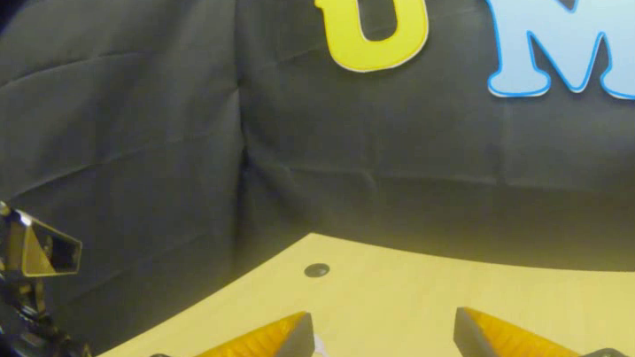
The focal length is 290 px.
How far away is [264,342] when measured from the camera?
4.33 inches

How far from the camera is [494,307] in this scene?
344 mm

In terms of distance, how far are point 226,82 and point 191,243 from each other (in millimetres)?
654

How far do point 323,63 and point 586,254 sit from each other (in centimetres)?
80.3

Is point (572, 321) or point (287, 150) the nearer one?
point (572, 321)

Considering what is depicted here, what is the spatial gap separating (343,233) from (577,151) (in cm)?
62.7

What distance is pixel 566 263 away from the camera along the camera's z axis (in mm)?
373

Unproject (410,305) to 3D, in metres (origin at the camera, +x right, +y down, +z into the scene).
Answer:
(0.146, 0.241, 0.412)

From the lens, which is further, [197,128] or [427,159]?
[197,128]

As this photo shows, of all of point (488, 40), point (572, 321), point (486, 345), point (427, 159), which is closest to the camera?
point (486, 345)

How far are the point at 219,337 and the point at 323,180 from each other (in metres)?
0.54

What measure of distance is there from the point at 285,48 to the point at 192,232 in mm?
748

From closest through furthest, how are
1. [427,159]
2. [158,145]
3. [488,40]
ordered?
[488,40] → [427,159] → [158,145]

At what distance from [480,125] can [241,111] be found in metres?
0.84

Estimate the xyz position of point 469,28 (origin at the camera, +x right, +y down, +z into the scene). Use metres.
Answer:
(0.274, -0.342, 0.424)

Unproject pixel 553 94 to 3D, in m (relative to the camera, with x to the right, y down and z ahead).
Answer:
(0.390, -0.176, 0.342)

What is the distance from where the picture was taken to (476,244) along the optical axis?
0.52 m

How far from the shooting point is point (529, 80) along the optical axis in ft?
1.21

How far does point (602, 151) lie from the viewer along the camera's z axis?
29.5cm

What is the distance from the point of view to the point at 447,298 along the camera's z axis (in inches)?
15.87

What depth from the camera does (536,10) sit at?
0.31 metres

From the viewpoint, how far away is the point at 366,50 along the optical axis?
0.62 meters

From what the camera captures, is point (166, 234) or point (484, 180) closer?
point (484, 180)
